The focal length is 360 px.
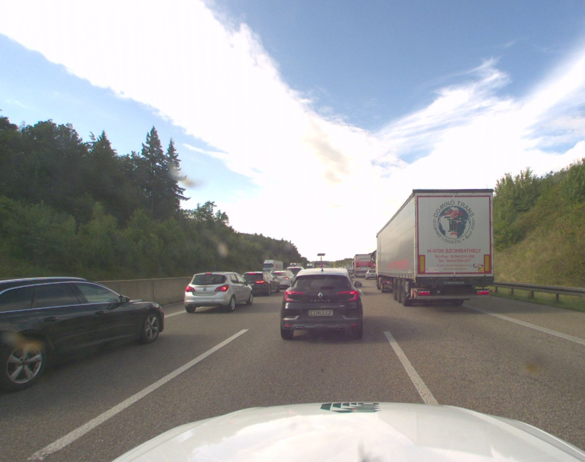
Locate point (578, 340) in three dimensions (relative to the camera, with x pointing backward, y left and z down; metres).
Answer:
(-6.26, -5.78, 2.17)

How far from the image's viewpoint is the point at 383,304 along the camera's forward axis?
1419cm

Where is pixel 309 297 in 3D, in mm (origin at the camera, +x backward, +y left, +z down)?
(-7314, -376, 1378)

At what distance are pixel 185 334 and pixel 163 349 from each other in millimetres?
1833

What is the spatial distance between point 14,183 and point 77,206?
10067 millimetres

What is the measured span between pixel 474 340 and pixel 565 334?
221 centimetres

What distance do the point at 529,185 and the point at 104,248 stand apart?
54.5 meters

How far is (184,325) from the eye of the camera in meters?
10.4

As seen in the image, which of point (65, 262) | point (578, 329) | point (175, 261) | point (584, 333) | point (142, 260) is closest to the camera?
point (584, 333)

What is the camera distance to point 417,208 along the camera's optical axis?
35.5 ft

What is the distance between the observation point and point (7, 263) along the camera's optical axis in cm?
3773

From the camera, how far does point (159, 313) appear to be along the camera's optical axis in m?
8.25

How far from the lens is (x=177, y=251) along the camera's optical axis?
68.7 meters

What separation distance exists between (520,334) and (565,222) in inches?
945

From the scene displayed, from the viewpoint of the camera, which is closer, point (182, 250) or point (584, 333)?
point (584, 333)

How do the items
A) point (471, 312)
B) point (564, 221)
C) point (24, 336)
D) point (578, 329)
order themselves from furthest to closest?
1. point (564, 221)
2. point (471, 312)
3. point (578, 329)
4. point (24, 336)

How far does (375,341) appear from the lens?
7032 mm

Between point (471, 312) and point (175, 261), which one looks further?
point (175, 261)

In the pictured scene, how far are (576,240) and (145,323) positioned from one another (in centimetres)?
2709

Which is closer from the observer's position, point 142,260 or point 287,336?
point 287,336

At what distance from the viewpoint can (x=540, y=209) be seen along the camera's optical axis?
34.6 meters

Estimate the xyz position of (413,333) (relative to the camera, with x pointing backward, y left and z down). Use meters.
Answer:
(-7.86, -2.86, 2.37)

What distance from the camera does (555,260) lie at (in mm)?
21862
